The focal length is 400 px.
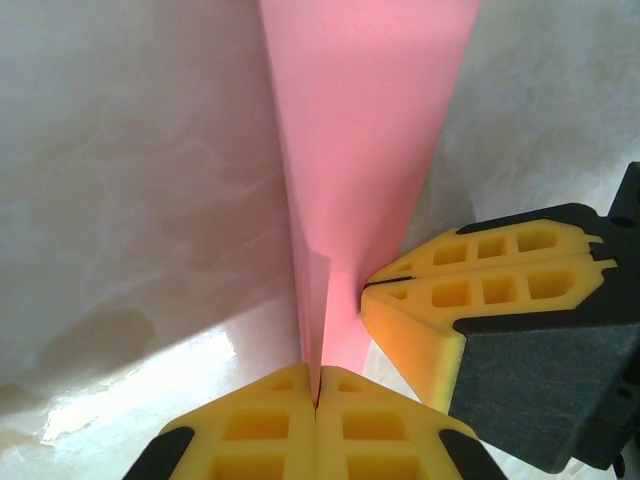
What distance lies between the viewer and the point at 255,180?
0.10 meters

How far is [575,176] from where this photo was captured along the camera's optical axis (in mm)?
178

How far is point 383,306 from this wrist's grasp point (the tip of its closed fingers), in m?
0.03

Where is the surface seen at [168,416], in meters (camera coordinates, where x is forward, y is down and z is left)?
(0.108, 0.048, 0.040)

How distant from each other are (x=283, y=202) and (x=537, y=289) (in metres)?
0.07

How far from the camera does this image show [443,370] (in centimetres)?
9.9

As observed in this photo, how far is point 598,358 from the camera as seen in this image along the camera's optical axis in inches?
3.26

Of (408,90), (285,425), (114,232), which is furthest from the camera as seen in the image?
(408,90)

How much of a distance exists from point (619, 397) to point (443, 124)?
0.09m

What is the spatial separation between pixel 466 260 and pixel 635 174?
0.06 m

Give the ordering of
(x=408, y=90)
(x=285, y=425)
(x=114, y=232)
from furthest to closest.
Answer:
(x=408, y=90) > (x=114, y=232) > (x=285, y=425)

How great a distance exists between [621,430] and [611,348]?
3.4 cm

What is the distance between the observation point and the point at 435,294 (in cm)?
11.1

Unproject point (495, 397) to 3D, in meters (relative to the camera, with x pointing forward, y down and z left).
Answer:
(0.098, 0.039, -0.046)

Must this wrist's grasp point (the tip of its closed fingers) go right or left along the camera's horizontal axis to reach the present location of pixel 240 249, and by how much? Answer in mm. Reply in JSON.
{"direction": "left", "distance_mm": 21}

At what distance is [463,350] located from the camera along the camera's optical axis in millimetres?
93

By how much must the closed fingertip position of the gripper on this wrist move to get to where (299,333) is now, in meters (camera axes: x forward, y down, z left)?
(0.029, -0.006, 0.005)

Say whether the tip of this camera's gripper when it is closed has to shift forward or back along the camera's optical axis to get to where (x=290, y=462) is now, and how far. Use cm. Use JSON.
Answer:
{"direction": "back", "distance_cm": 3.9}

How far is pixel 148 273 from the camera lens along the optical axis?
0.10 meters

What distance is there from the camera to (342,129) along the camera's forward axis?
0.11 metres

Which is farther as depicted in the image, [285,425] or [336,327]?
[336,327]

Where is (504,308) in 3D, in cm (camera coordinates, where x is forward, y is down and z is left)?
(9.3, 1.6, -4.6)

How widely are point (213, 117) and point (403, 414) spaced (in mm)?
78

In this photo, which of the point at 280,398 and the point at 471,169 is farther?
the point at 471,169

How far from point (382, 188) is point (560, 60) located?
99 mm

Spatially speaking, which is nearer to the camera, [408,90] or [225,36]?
[225,36]

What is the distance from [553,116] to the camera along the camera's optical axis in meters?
0.16
